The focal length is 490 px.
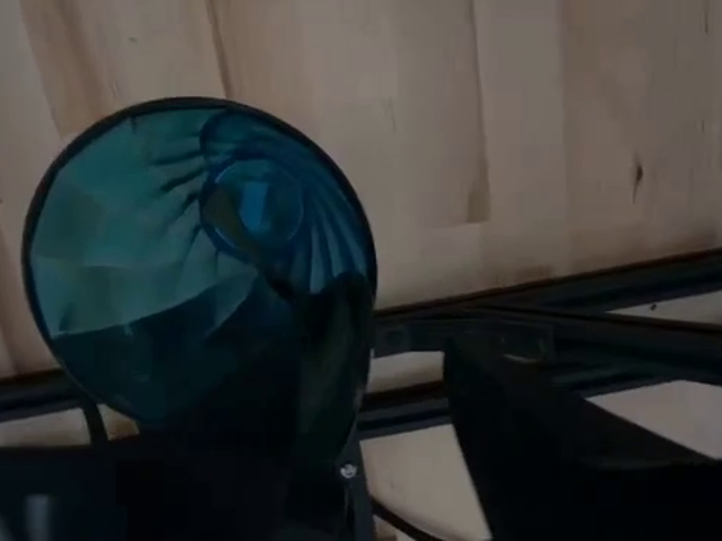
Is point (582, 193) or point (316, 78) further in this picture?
point (582, 193)

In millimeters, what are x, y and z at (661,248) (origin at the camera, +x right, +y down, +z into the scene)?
(188, -14, 314)

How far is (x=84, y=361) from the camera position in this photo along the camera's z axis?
139mm

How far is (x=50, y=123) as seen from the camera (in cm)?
25.2

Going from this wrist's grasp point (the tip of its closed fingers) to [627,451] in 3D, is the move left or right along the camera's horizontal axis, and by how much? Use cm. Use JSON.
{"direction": "right", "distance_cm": 2.8}

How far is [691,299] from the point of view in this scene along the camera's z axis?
1.046ft

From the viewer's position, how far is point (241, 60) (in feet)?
0.843

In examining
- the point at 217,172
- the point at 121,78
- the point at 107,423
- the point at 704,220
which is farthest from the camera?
the point at 704,220

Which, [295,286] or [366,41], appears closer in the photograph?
[295,286]

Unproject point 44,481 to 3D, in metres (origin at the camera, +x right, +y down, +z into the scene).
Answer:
(-0.022, 0.015, 0.033)

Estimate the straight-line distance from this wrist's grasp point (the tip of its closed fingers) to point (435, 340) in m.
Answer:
0.180

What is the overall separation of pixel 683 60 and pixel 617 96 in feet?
0.138

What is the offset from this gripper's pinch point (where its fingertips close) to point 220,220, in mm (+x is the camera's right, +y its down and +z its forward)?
(-46, -35, 33)

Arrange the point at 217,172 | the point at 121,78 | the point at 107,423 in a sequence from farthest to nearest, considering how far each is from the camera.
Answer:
the point at 107,423 > the point at 121,78 > the point at 217,172

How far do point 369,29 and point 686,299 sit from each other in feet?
0.843

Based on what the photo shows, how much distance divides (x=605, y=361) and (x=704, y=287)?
0.411 feet

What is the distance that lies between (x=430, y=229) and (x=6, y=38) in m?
0.249

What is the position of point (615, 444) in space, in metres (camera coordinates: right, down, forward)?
(0.032, 0.022, 0.062)

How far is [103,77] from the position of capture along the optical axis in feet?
0.821

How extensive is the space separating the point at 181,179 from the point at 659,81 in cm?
28.2

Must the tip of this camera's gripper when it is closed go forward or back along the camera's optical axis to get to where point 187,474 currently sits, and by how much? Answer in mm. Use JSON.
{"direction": "back", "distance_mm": 63}

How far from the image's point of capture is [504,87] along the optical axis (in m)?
0.278

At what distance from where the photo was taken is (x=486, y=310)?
27.8 centimetres

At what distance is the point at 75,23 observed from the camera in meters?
0.243

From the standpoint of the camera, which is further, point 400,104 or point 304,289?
point 400,104

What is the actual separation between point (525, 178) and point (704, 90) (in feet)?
0.378

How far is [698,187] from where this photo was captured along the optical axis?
1.008ft
